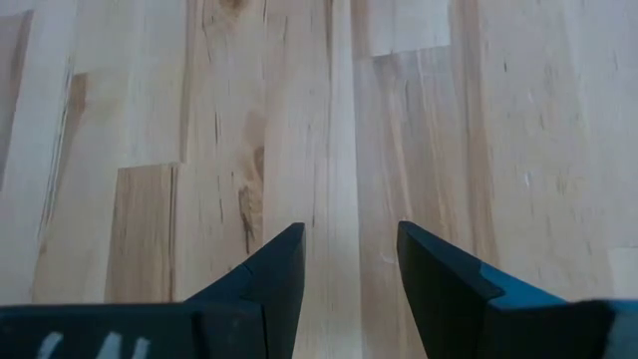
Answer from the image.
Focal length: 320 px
(1) Is the camera closer to pixel column 26, row 91 than to pixel column 568, row 285?
Solution: no
(2) Can you tell how far pixel column 525, row 236 is from the camera? Tell me briefly.
Solution: Estimated at 4.6 inches.
(3) Estimate how far from the lens pixel column 198, row 156 is. Answer in a sentence.
Solution: It's 6.3 inches away.
